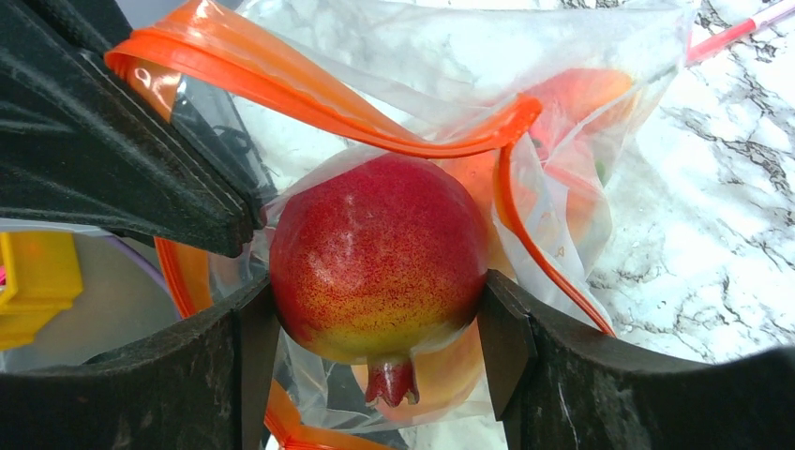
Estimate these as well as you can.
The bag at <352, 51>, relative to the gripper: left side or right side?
For the bag at <352, 51>, it's left.
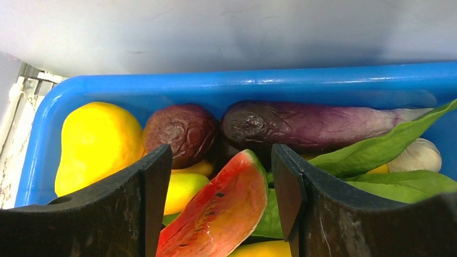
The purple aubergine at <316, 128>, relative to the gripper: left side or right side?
For the purple aubergine at <316, 128>, it's right.
